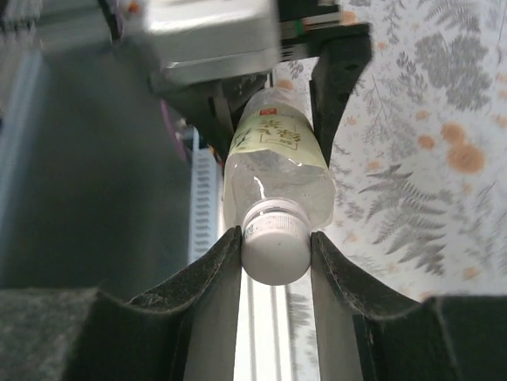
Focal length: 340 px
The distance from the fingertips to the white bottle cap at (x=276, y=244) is 2.7 cm.
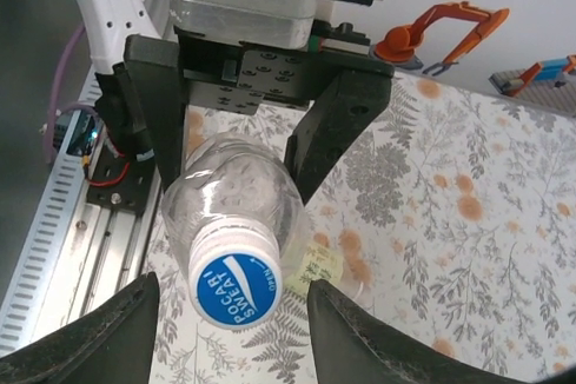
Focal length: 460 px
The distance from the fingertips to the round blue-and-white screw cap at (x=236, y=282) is 1.1 cm.
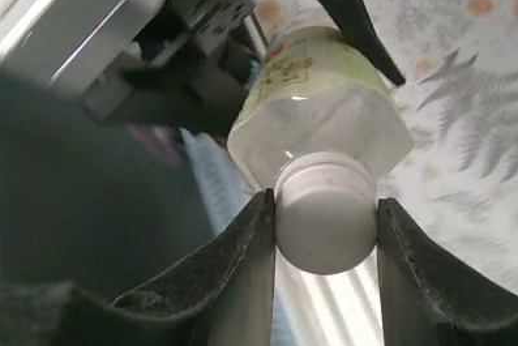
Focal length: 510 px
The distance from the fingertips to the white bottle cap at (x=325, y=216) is 1.4 cm.
